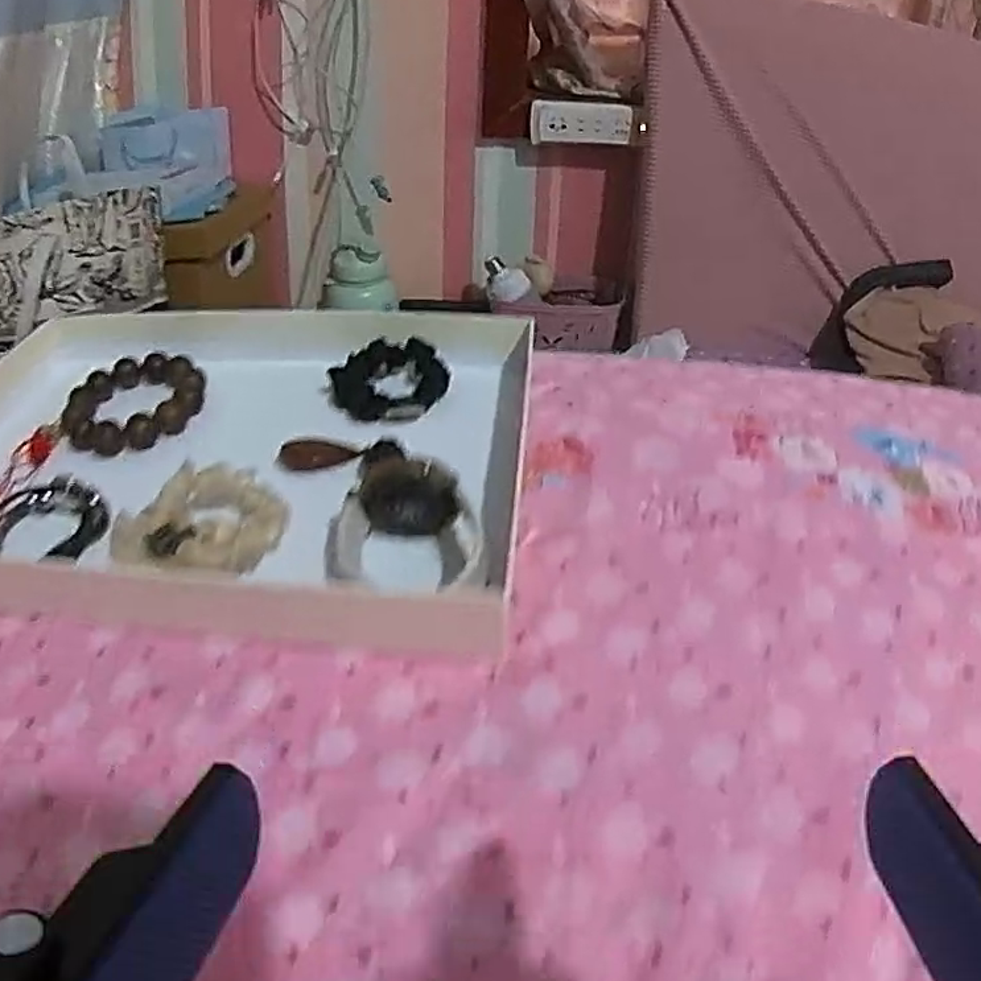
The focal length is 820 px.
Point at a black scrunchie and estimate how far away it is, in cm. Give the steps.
Location: (412, 357)
Opposite edges: (331, 384), (449, 376)
Span in pixels = sqrt((449 - 331)^2 + (384 - 376)^2) = 118 px
Actual span ≈ 6.6 cm
Depth = focal length * actual span / span in pixels = 820 * 6.6 / 118 = 45.9 cm
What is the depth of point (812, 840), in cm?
24.0
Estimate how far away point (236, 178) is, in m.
1.085
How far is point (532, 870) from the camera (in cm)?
23.3
